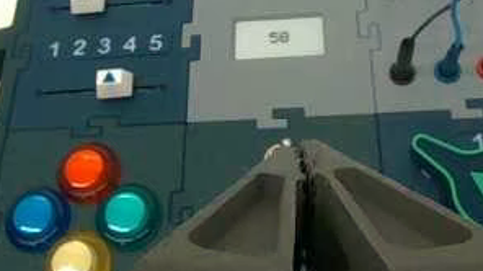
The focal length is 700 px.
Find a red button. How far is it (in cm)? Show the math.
Pixel: (88, 173)
Edges: (59, 173), (118, 173)
Apparent size = 118 - 59 = 59 px
Real size ≈ 3.0 cm
Distance from the camera = focal length * real size / apparent size = 700 * 3.0 / 59 = 35.6 cm
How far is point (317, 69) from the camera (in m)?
0.373
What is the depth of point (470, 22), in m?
0.373
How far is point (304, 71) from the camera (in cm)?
37.3
